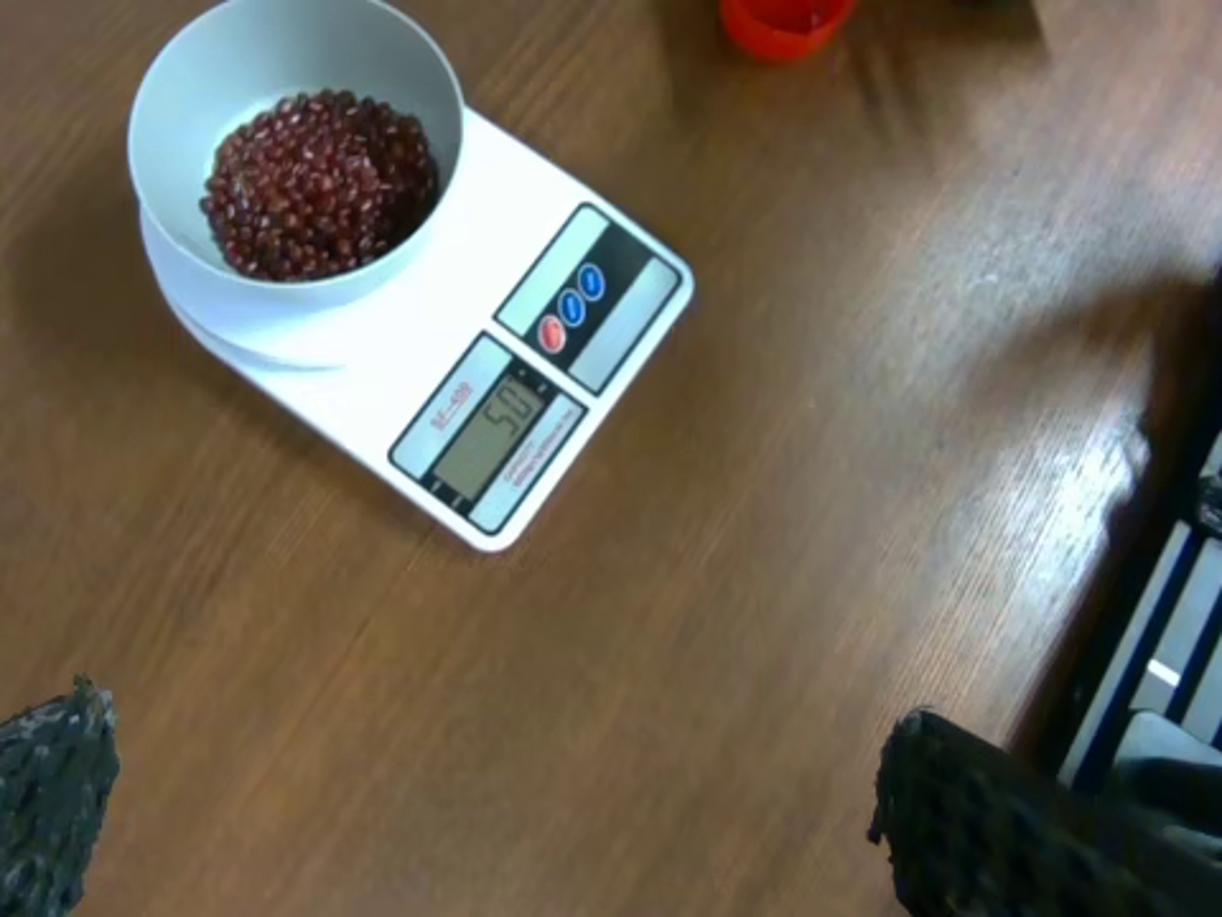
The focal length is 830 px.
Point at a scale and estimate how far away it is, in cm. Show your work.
Location: (487, 233)
Edge pixels: (301, 417), (511, 135)
Size in the image = sqrt((511 - 301)^2 + (417 - 135)^2) = 352 px
Real size ≈ 15.4 cm
Depth = focal length * real size / size in the image = 830 * 15.4 / 352 = 36.3 cm
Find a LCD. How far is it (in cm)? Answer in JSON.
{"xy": [510, 411], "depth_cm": 34.4}
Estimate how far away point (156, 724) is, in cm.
33.4
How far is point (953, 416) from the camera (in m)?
0.366
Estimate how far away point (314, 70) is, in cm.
33.7
